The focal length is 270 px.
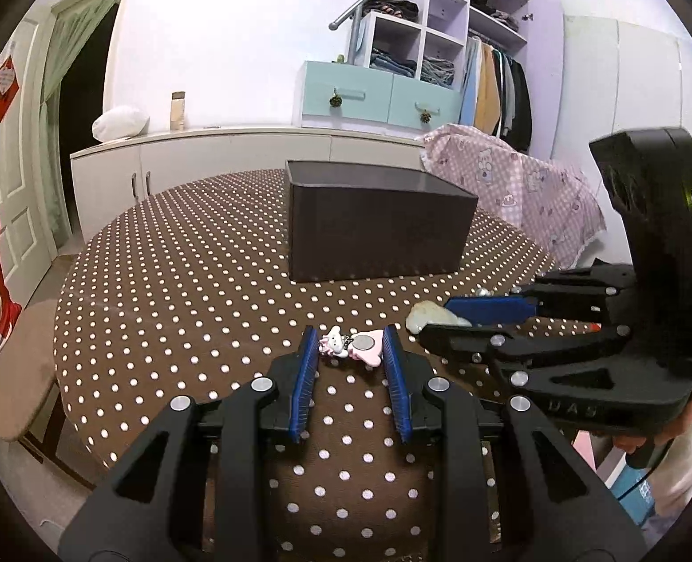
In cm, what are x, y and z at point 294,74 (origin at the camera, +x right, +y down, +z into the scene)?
(-26.5, -103.6, 108.0)

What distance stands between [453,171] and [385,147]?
0.295 meters

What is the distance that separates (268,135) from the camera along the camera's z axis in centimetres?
85.8

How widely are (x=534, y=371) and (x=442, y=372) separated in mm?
58

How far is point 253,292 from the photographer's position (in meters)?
0.170

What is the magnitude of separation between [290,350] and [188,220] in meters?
0.209

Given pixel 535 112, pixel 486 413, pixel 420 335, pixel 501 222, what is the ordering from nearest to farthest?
1. pixel 486 413
2. pixel 420 335
3. pixel 501 222
4. pixel 535 112

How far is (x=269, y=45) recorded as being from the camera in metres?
0.949

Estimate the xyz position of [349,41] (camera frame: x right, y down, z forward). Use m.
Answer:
(0.008, -1.016, 0.841)

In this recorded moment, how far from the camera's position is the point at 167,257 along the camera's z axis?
19.1 centimetres

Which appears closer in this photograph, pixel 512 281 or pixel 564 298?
pixel 564 298

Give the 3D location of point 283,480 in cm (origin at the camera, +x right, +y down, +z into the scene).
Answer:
(-2.3, 7.3, 7.9)

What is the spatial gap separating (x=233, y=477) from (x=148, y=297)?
0.150 meters

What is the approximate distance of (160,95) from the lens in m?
0.926

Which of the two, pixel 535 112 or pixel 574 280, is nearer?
pixel 574 280

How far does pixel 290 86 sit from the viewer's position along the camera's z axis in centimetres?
111.6

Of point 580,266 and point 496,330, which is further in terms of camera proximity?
point 580,266

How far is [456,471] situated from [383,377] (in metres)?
0.081

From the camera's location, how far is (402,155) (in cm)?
103.2

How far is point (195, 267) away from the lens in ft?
0.601

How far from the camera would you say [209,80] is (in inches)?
38.37

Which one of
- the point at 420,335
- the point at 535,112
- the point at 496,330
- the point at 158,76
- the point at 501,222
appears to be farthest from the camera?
the point at 535,112

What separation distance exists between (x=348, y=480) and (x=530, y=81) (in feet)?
5.941
